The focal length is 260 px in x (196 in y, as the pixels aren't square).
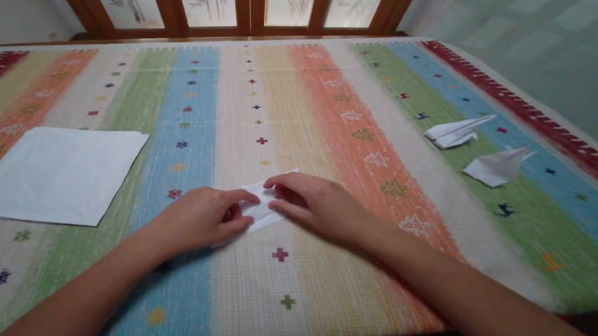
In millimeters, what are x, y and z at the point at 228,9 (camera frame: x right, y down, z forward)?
(-528, -1632, 1653)

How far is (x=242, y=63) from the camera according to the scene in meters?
0.608

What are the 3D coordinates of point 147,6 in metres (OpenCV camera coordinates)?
(-1.127, -1.596, 1.483)

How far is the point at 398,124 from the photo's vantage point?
1.793 ft

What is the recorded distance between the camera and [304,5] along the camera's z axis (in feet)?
5.757

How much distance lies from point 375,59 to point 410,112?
0.910ft

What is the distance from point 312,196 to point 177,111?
1.189 feet

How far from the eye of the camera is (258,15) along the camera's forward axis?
1.792 metres

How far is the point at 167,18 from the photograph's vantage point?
1.615 metres

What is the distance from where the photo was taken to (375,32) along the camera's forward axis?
83.72 inches

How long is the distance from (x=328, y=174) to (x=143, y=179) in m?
0.303

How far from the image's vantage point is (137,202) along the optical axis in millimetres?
371

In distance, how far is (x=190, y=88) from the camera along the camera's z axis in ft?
1.745

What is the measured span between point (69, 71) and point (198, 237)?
0.670 m

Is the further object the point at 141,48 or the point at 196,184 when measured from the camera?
the point at 141,48

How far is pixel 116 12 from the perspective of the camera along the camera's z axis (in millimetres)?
1521

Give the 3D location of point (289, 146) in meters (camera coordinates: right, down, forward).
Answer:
(-0.019, -0.053, 0.472)

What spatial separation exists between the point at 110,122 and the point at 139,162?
15.3 cm

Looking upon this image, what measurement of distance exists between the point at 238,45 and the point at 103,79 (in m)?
0.395

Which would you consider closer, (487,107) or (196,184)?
(196,184)
